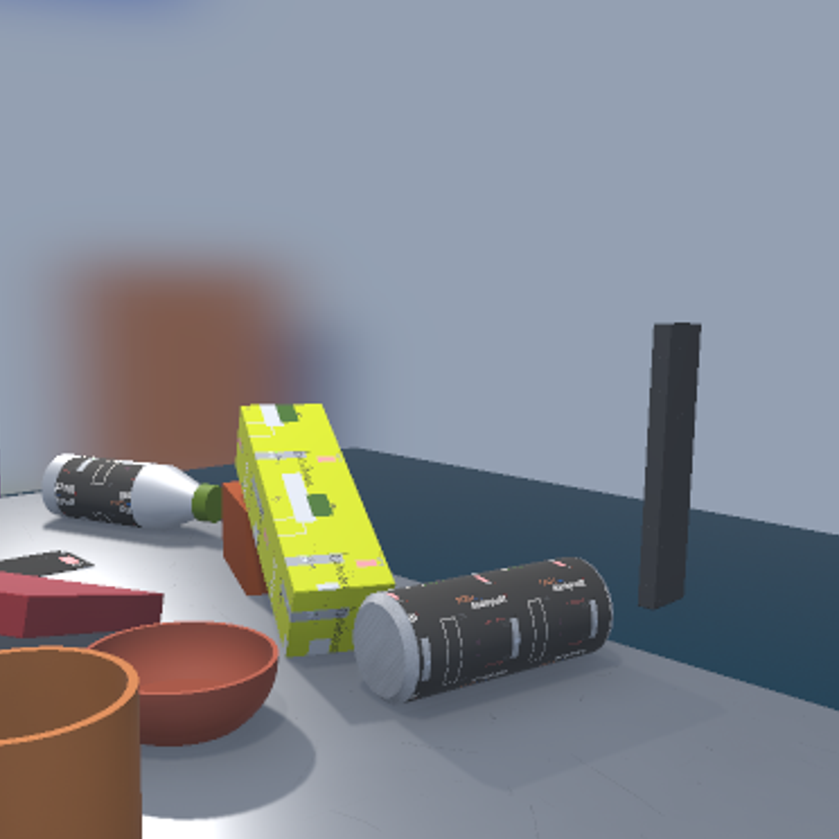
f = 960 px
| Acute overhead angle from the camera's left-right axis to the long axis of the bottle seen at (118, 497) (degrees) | 23 |
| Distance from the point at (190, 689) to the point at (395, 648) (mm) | 103 |
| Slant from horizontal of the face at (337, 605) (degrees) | 63 |
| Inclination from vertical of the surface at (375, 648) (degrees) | 0 |
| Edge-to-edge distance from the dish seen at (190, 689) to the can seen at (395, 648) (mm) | 41 |
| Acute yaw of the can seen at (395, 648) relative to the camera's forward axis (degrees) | 54 |
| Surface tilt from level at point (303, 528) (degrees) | 27 |
